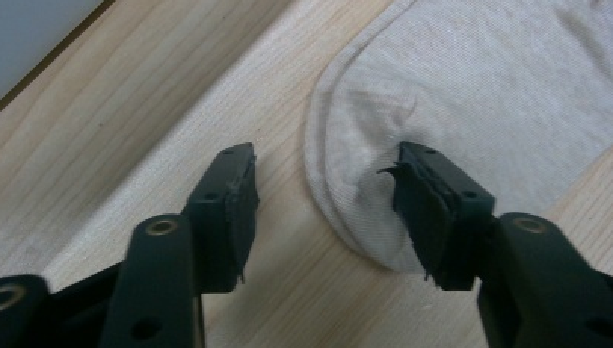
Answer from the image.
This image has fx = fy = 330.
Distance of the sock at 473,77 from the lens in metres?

0.117 m

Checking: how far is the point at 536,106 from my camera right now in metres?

0.118 m

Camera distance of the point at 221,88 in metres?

0.110 m

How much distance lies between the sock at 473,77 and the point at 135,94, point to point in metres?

0.117 m

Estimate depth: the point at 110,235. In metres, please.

0.103 m

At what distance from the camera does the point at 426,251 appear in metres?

0.082 m

